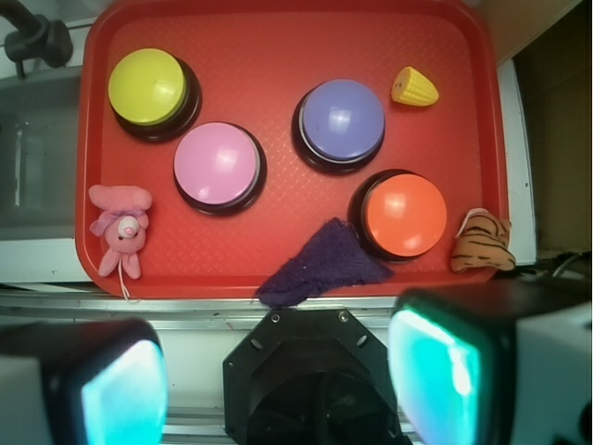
3D dist the point at (290, 20) to the point at (415, 163) (millimeters)	189
the point at (290, 20) z-depth (millimeters)	297
the point at (526, 195) distance from viewpoint (millimeters)	292
camera-to-point at (385, 289) distance (millimeters)	277
the point at (415, 163) depth value (millimeters)	292
the point at (274, 35) depth from viewpoint (millimeters)	296
the point at (85, 155) depth (from camera) (millimeters)	275
